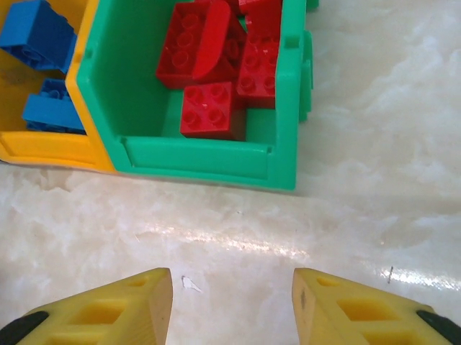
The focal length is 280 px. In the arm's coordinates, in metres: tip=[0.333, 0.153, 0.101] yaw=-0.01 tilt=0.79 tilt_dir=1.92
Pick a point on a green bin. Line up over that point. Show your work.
Green bin: at (209, 154)
Spot straight below the gripper: (280, 269)
Offset right in the picture: about -0.029 m
Offset up in the picture: about 0.065 m
Picture right, in the arm's axes = (cos(yaw), sin(yaw)) = (cos(-0.01), sin(-0.01)) = (1.000, -0.010)
Picture up, in the arm's axes = (-sin(yaw), cos(yaw)) = (0.010, 1.000)
Move = offset right * picture right + offset up * picture up = -0.029 * (1.000, -0.010) + 0.065 * (0.010, 1.000) = (-0.028, 0.065) m
New position = tip + move = (0.333, 0.153) + (-0.028, 0.065) = (0.305, 0.218) m
Distance to move = sqrt((-0.028)^2 + 0.065^2) = 0.071 m
Already lined up (within 0.02 m)? 0.071 >= 0.02, so no
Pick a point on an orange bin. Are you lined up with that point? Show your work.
Orange bin: at (43, 147)
Spot straight below the gripper: (280, 269)
Offset right in the picture: about -0.164 m
Offset up in the picture: about 0.087 m
Picture right, in the arm's axes = (cos(yaw), sin(yaw)) = (cos(-0.01), sin(-0.01)) = (1.000, -0.010)
Picture up, in the arm's axes = (-sin(yaw), cos(yaw)) = (0.010, 1.000)
Move = offset right * picture right + offset up * picture up = -0.164 * (1.000, -0.010) + 0.087 * (0.010, 1.000) = (-0.163, 0.089) m
New position = tip + move = (0.333, 0.153) + (-0.163, 0.089) = (0.170, 0.242) m
Distance to move = sqrt((-0.163)^2 + 0.089^2) = 0.186 m
Lined up (within 0.02 m)? 0.186 >= 0.02, so no
